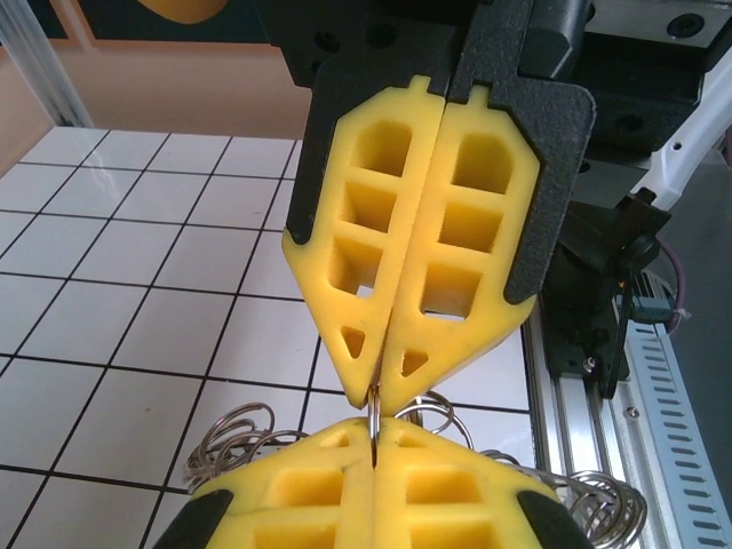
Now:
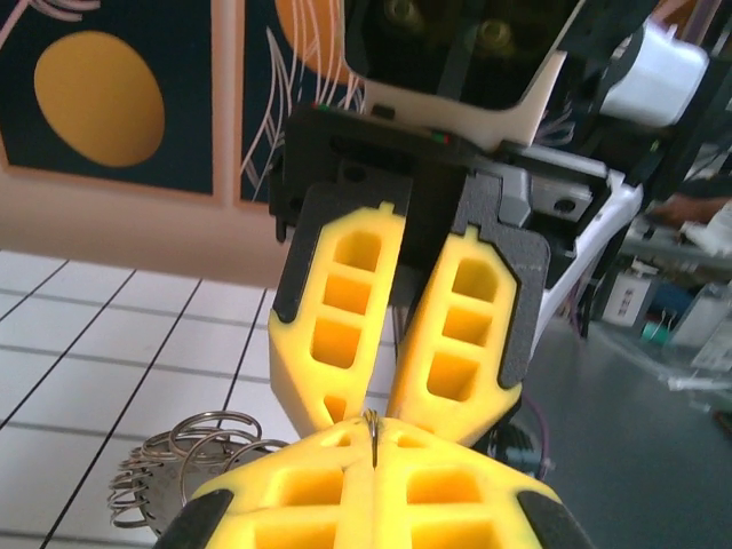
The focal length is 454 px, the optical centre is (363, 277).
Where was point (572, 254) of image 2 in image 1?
moved
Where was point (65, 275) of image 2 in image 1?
[171, 145]
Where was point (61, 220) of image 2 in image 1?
[155, 92]
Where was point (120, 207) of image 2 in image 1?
[206, 70]
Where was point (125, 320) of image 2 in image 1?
[231, 189]
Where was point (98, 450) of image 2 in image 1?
[230, 307]
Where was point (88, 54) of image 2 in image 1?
out of view
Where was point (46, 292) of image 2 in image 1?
[158, 166]
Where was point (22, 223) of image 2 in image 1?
[122, 100]
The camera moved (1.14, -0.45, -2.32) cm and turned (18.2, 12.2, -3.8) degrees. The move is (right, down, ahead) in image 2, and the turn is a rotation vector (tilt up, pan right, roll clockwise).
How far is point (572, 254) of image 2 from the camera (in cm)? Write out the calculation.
In image 1: it moved, so can't triangulate
Estimated depth ≈ 14.5 cm
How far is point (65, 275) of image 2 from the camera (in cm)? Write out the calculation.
In image 1: (171, 145)
Lens distortion: small
Corrected for the turn = (171, 145) rotated by (-18.2, -12.2, 3.8) degrees = (62, 270)
Parallax in y = 270 − 275 = -5 px, too small to triangulate
Estimated depth ≈ 65.1 cm
